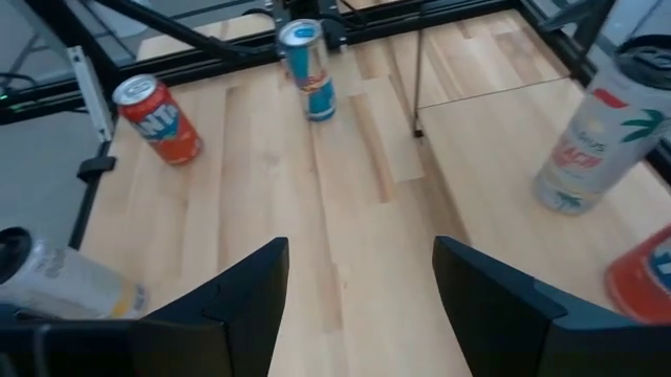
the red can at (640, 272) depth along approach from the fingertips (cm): 11.3
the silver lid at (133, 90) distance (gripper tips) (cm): 43.3
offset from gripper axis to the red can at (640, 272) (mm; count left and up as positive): -213, -87
